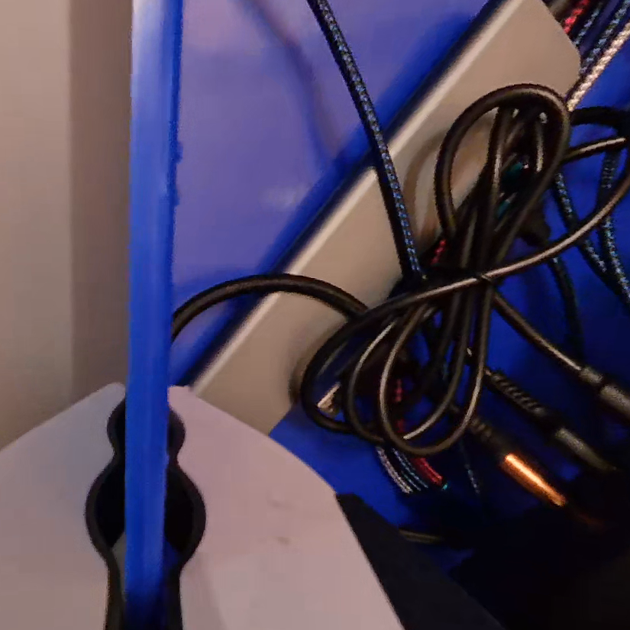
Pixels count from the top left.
- pixel (x=376, y=267) or pixel (x=31, y=494) in front: Pixel (x=31, y=494).
- closer: pixel (x=387, y=618) or pixel (x=39, y=271): Pixel (x=387, y=618).
- camera range to pixel (x=280, y=20): 16.5 cm.
- pixel (x=322, y=280) distance from viewpoint: 16.4 cm.
